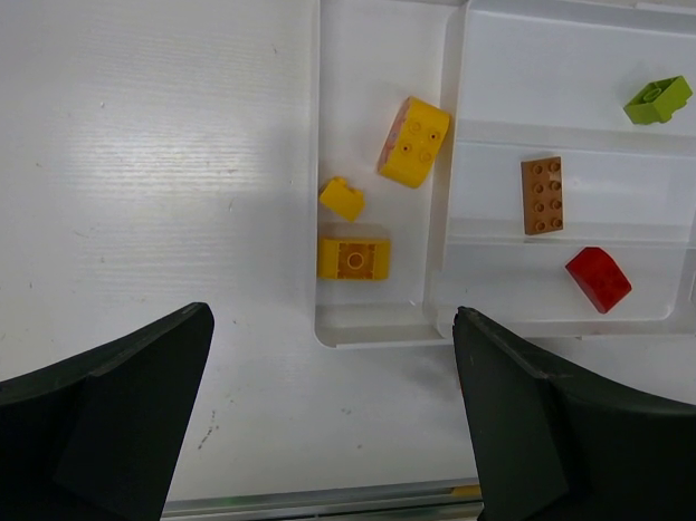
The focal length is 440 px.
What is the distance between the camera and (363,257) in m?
0.35

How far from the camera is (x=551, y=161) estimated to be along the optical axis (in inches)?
14.60

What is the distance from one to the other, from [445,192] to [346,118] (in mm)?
97

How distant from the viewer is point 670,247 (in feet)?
1.35

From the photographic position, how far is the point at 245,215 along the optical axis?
351 mm

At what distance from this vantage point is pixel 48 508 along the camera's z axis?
0.07m

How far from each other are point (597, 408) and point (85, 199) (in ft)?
1.19

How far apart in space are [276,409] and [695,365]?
17.14 inches

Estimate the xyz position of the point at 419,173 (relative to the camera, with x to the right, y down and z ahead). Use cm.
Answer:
(5.3, -6.5, 32.9)

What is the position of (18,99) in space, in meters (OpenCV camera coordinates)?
(-0.234, -0.114, 0.308)

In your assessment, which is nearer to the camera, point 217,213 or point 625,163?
point 217,213

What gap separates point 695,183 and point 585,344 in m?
0.18

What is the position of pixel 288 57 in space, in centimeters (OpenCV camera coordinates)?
(-4.5, -15.4, 33.1)

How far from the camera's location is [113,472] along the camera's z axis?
0.09 meters

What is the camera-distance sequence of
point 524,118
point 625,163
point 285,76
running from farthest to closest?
1. point 625,163
2. point 524,118
3. point 285,76

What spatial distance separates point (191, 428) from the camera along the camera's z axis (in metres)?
0.38

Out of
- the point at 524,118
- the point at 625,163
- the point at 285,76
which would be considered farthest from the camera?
the point at 625,163

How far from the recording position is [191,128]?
331 mm

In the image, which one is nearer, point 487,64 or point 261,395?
point 487,64

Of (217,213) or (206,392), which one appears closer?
(217,213)

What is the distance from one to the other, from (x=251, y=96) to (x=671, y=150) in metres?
0.37

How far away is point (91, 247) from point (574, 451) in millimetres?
359

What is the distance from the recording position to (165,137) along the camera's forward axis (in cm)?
32.9
